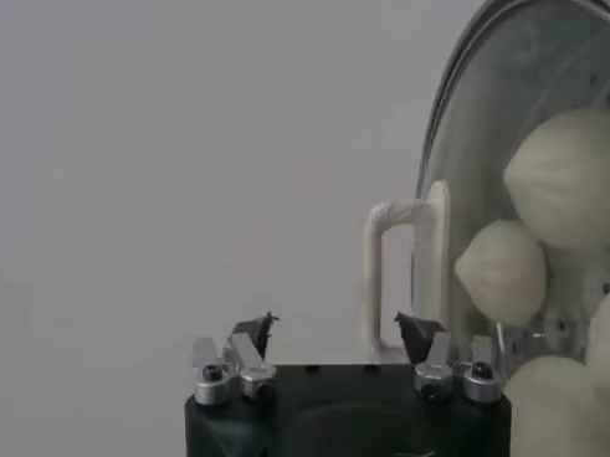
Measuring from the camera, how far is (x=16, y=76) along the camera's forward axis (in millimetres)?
553

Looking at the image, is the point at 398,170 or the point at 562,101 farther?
the point at 398,170

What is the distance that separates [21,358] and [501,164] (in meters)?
0.608

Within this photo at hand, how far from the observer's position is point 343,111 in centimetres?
55.3

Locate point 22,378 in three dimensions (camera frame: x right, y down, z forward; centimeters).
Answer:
(-36.9, 19.5, 53.4)

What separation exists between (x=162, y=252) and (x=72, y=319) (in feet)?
0.479

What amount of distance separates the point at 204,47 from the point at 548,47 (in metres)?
0.442

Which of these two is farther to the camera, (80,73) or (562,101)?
(80,73)

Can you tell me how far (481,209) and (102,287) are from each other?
1.536 feet

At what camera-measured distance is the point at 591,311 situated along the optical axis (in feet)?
0.747

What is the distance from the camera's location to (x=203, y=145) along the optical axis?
1.798 feet

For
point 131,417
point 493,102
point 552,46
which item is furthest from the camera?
point 131,417

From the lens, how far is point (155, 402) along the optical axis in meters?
0.534

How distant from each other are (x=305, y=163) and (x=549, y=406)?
1.320ft

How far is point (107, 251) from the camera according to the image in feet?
1.775

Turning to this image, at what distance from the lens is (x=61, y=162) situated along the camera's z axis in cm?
54.7

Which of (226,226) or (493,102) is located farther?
(226,226)

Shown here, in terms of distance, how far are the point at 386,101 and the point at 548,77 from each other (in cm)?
30.4

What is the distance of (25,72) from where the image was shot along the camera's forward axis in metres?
0.553

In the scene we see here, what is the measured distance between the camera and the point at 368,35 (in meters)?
0.558

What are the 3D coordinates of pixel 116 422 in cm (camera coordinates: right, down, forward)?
(-24.7, 25.4, 53.2)

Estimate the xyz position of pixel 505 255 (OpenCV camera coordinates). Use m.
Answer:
(0.140, 0.019, 0.283)

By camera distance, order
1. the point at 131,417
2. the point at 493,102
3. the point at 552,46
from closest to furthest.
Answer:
1. the point at 552,46
2. the point at 493,102
3. the point at 131,417
